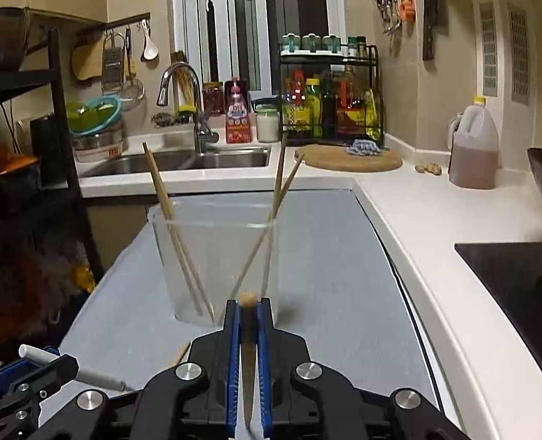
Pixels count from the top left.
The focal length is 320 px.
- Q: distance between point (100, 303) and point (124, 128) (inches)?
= 45.5
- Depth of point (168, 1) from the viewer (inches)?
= 44.5
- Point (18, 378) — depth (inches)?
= 5.4
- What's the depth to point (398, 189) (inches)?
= 28.5
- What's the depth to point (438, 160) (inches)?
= 34.8
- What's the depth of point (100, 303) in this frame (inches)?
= 17.1
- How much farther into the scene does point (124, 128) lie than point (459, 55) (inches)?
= 23.4
